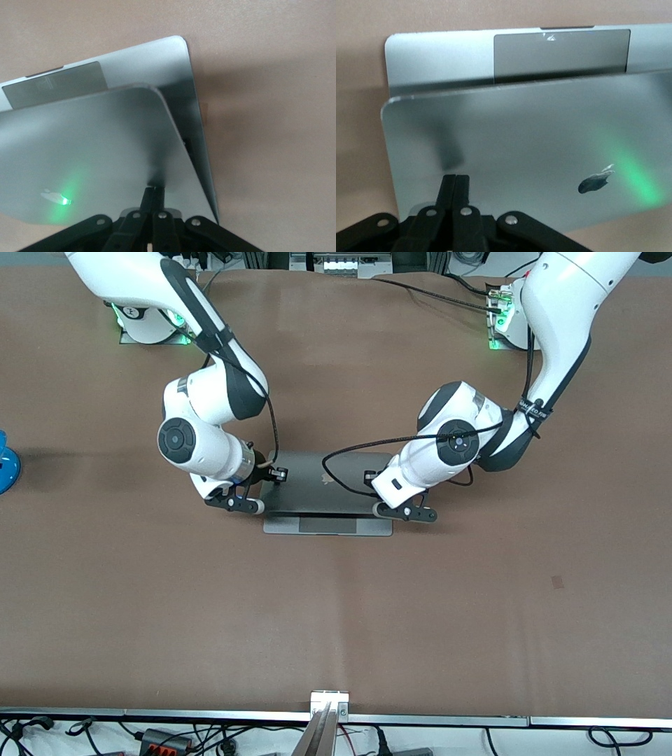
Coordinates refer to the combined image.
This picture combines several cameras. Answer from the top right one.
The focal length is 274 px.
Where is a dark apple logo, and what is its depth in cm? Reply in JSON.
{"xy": [595, 181], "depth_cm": 24.7}
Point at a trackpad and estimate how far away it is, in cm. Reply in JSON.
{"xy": [563, 53], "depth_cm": 23.9}
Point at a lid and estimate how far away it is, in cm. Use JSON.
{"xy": [528, 140], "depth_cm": 19.3}
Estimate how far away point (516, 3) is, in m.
0.223
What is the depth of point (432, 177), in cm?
18.3
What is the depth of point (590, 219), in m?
0.287
